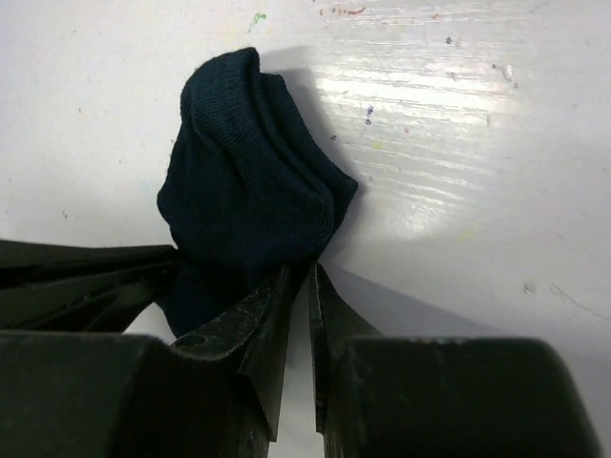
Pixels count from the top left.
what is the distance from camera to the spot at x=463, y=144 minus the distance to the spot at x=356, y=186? -20 mm
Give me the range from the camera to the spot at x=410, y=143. 125 mm
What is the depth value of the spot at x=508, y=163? 109 mm
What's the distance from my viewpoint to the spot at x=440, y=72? 117 mm
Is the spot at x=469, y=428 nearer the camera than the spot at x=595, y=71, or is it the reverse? The spot at x=469, y=428
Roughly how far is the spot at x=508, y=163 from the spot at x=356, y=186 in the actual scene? 49 mm
